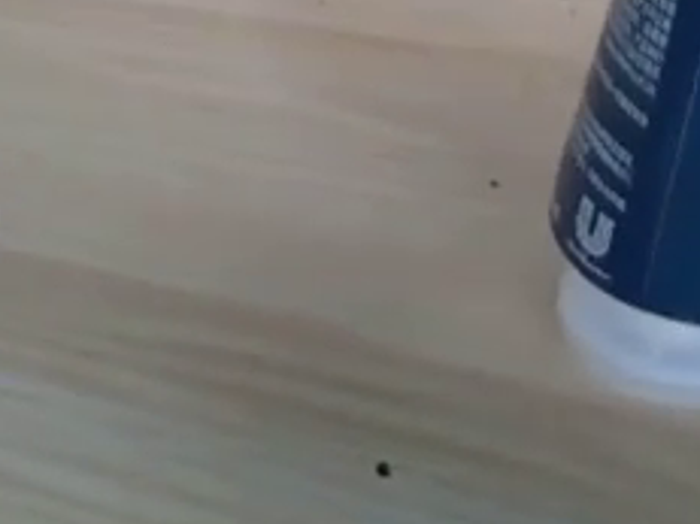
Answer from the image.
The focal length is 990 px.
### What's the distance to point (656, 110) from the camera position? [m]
0.167

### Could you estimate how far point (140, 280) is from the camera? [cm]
24.6

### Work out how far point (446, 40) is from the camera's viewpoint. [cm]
34.8

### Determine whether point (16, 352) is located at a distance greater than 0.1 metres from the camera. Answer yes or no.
yes

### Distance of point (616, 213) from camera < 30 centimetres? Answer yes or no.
yes

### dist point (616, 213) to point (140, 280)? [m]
0.119

